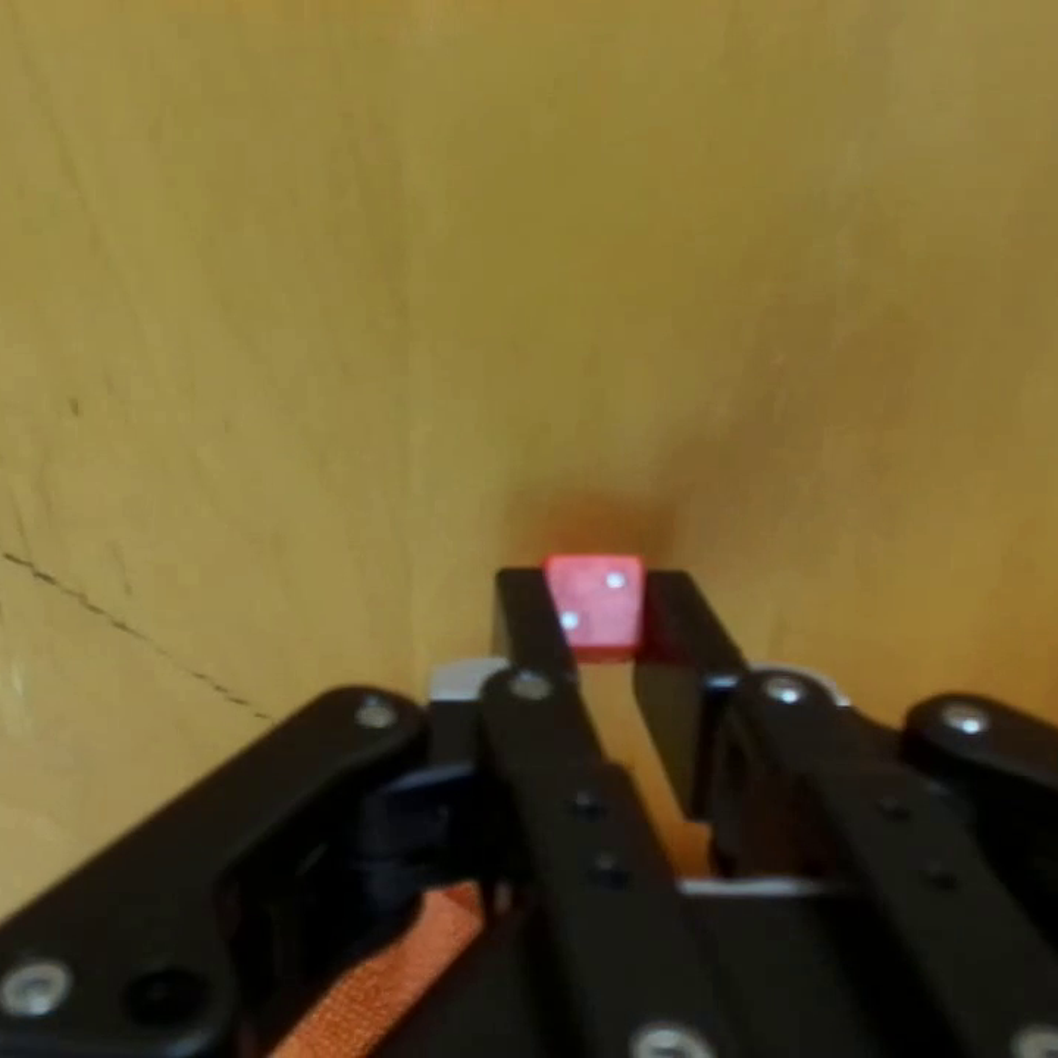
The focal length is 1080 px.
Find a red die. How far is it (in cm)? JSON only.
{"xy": [597, 606], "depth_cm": 16.4}
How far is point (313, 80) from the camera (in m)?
0.14
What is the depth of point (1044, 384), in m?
0.15
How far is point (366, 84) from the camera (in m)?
0.14
